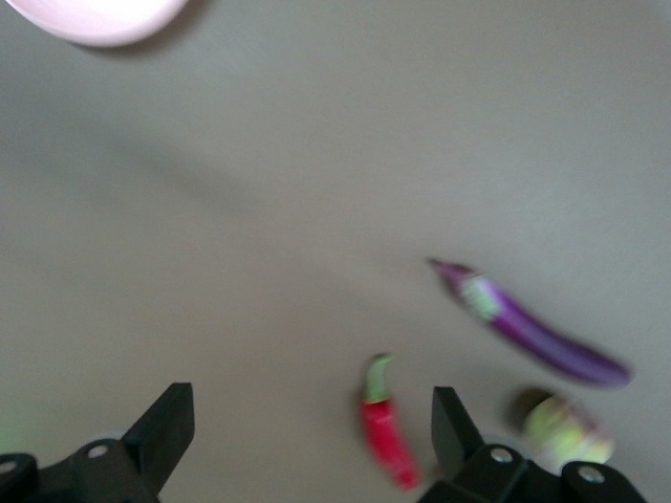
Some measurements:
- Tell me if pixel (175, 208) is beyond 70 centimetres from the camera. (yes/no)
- no
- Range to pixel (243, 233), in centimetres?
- Around 40.7 centimetres.
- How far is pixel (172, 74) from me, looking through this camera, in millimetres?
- Estimated at 369 millimetres.
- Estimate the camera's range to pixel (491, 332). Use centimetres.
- It's 44.2 centimetres away.
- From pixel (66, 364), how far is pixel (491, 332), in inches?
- 18.2 inches
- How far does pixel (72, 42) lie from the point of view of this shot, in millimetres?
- Pixel (72, 42) sits about 360 millimetres away.
